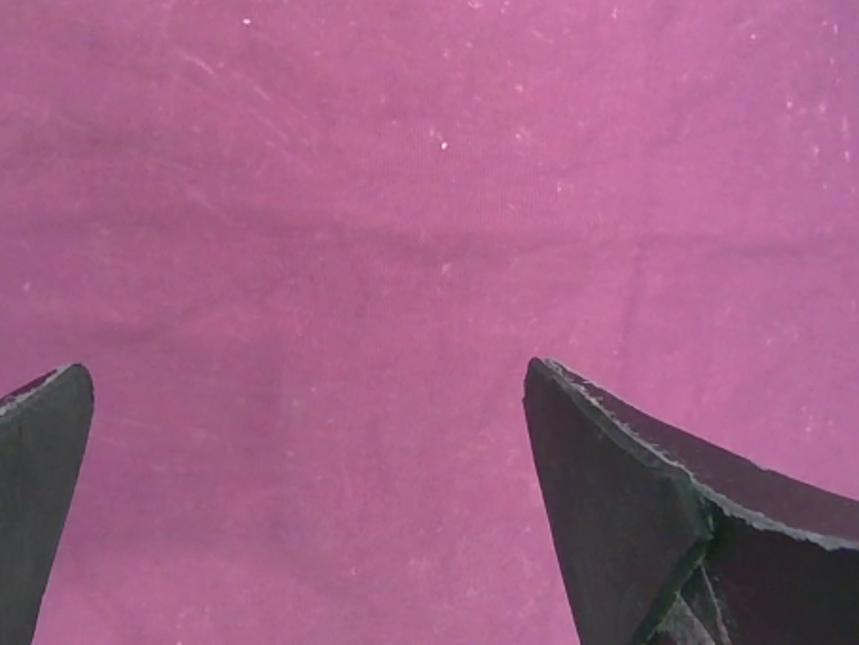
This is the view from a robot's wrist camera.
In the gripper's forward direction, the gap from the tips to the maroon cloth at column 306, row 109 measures 0.131m.
